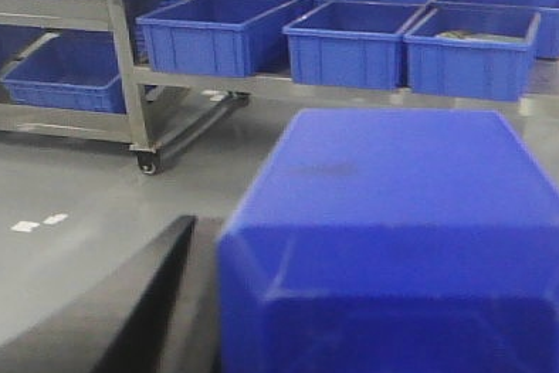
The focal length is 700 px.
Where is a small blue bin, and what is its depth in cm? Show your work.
Position in the image: (348, 43)
Opposite edges: (289, 41), (402, 47)
Size in pixels = √((402 - 289)² + (47 - 41)²) = 113 px
Physical size ≈ 32.0 cm
Distance from the camera = focal length × physical size / size in pixels = 700 × 32.0 / 113 = 198.2 cm
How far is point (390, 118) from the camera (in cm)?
13.1
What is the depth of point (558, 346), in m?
0.077
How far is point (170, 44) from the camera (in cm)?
208.6
